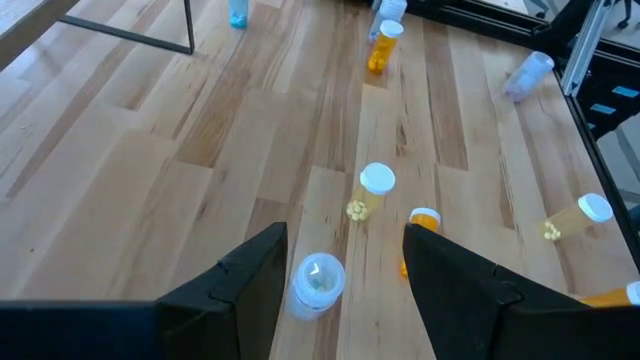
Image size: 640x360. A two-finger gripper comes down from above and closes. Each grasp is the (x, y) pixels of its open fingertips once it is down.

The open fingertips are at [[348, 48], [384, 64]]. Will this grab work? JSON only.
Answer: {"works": false, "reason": "misses"}

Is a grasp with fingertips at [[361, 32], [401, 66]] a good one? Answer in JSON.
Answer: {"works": true}

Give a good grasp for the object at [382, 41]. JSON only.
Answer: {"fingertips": [[366, 41], [400, 55]]}

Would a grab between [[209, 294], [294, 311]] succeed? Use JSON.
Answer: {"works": false, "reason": "finger_hits_object"}

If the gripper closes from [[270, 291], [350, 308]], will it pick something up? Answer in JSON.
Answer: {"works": true}

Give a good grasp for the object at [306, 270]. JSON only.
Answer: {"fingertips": [[283, 265], [343, 313]]}

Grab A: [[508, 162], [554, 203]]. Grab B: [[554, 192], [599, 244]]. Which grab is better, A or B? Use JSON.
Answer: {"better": "B", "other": "misses"}

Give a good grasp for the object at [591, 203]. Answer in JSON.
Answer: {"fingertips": [[555, 199], [590, 241]]}

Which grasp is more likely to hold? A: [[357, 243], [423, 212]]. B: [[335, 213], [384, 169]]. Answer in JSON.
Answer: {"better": "B", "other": "misses"}

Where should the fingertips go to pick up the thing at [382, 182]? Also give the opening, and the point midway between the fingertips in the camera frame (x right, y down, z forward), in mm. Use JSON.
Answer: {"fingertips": [[343, 180], [390, 210]], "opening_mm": 48, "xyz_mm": [39, 11, 280]}

